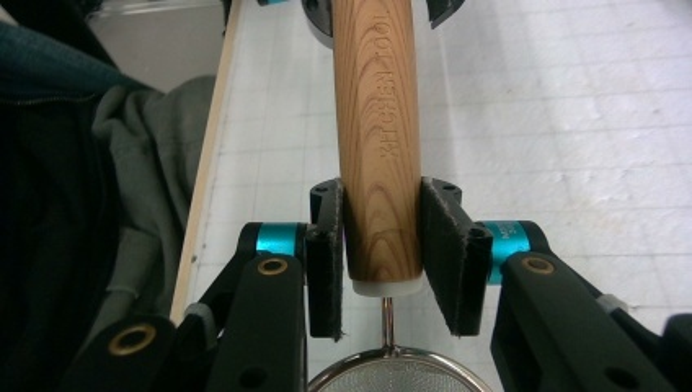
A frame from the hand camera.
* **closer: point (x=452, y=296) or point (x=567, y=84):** point (x=452, y=296)
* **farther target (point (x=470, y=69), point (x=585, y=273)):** point (x=470, y=69)
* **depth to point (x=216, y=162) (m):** 0.185
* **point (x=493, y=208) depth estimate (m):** 0.155
